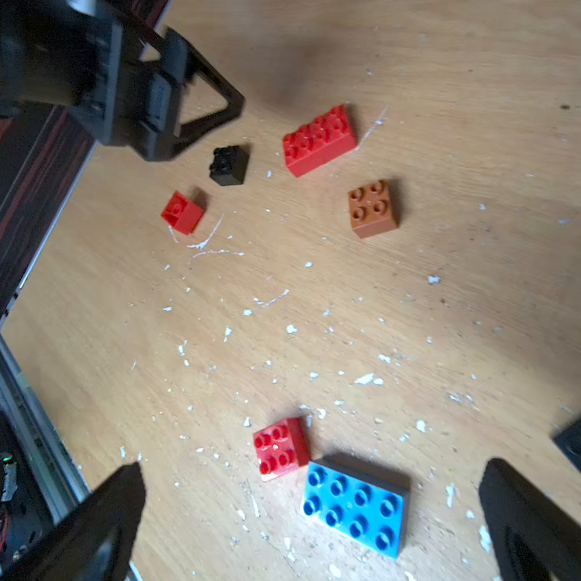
Q1. If the camera image were flipped horizontally, on which side of the orange-brown brick located at column 372, row 215 would the red square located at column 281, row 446 appear, left or right?
A1. right

Q2. If the picture were mirrored horizontally, on which side of the orange-brown brick located at column 372, row 215 would the red square show up, right or left?
A2. right

